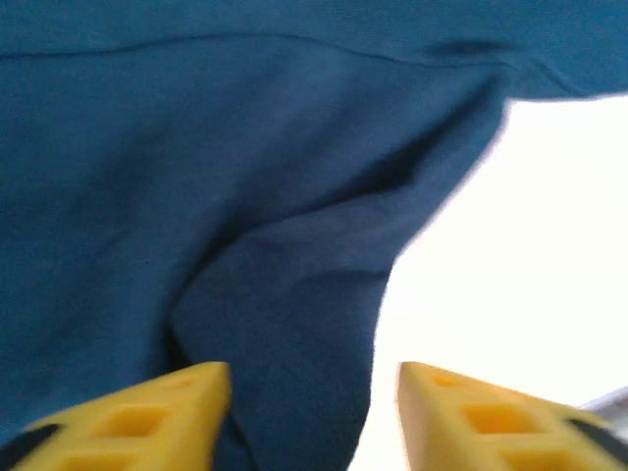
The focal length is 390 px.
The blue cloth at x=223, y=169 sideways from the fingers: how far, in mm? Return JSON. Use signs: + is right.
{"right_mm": -24}
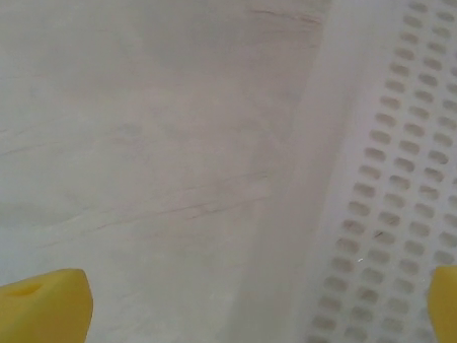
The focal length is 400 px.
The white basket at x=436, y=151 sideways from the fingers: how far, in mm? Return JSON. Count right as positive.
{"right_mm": 95}
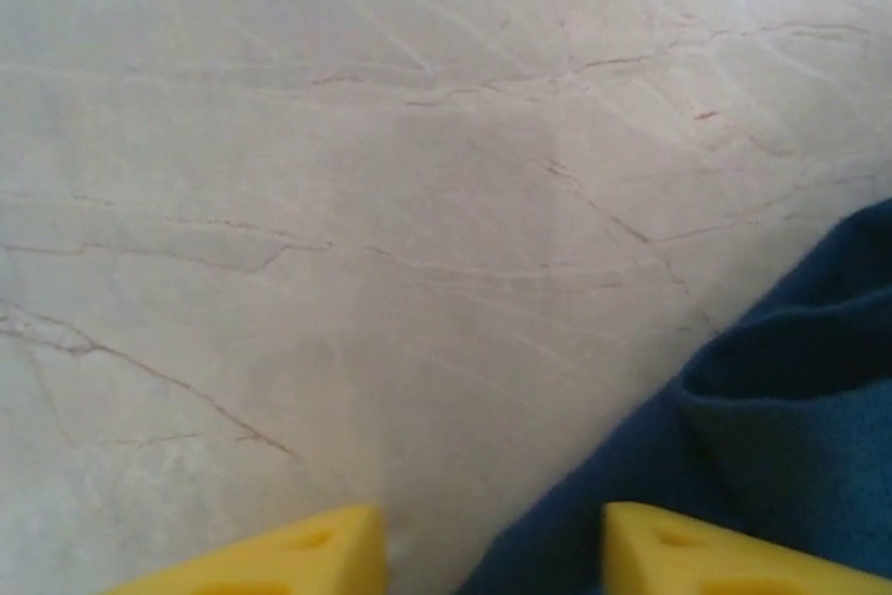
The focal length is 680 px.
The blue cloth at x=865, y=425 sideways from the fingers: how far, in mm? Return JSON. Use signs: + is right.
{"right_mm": 42}
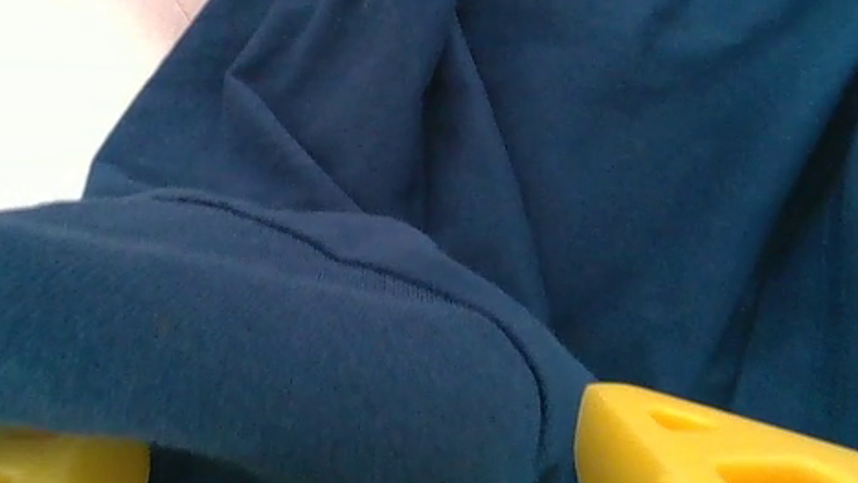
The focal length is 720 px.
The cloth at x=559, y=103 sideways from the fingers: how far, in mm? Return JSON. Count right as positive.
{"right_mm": 67}
